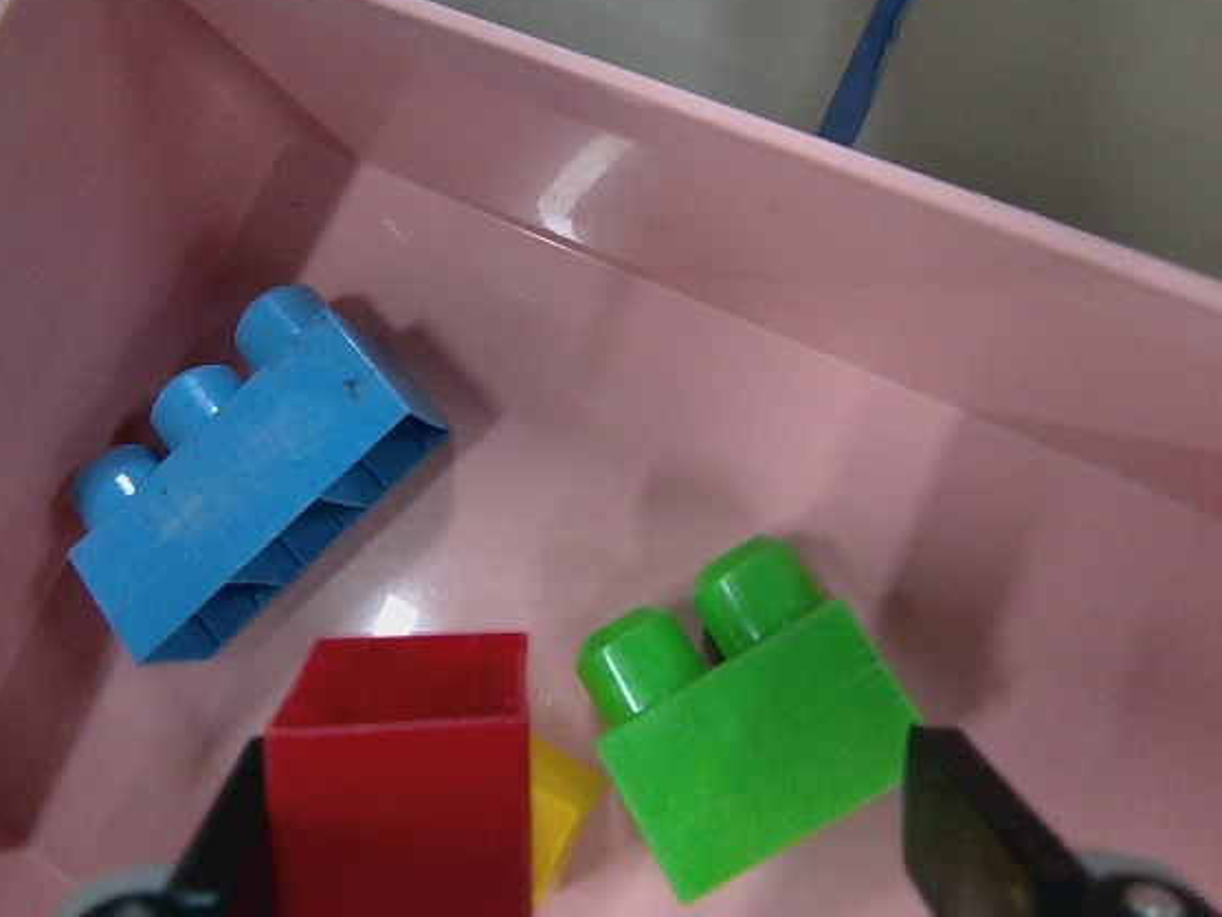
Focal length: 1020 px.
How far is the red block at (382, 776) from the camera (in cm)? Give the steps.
Actual span ~ 3.3 cm
Endpoints: (266, 779), (528, 774)
Apparent span = sqrt((528 - 266)**2 + (779 - 774)**2) = 262 px
Distance = focal length * actual span / apparent span = 1020 * 3.3 / 262 = 12.8 cm
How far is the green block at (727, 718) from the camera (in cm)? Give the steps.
Actual span ~ 6.2 cm
Endpoints: (615, 784), (866, 638)
Apparent span = sqrt((866 - 615)**2 + (784 - 638)**2) = 290 px
Distance = focal length * actual span / apparent span = 1020 * 6.2 / 290 = 21.8 cm
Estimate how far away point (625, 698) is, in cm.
22.6
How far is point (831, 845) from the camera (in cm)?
23.9
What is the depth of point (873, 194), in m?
0.17
